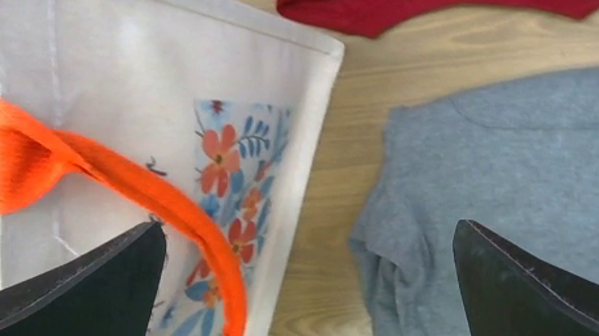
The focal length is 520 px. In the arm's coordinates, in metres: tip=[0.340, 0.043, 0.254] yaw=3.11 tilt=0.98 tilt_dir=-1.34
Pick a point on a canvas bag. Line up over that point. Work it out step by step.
Canvas bag: pixel (106, 52)
Going straight down, the gripper lands at: (431, 208)
Gap right in the picture ≈ -0.098 m
Gap up in the picture ≈ 0.070 m
Picture right, in the arm's axes = (cos(yaw), sin(yaw)) = (cos(3.11), sin(3.11)) = (-1.000, 0.032)
Picture up, in the arm's axes = (-sin(yaw), cos(yaw)) = (-0.032, -1.000)
Move = gap right * picture right + gap up * picture up = -0.098 * (-1.000, 0.032) + 0.070 * (-0.032, -1.000) = (0.096, -0.073) m
Target = tip + move = (0.340, 0.043) + (0.096, -0.073) = (0.436, -0.030) m
Distance to move = sqrt(0.096^2 + (-0.073)^2) = 0.121 m
Lined up to begin with (within 0.02 m)? 0.121 >= 0.02, so no
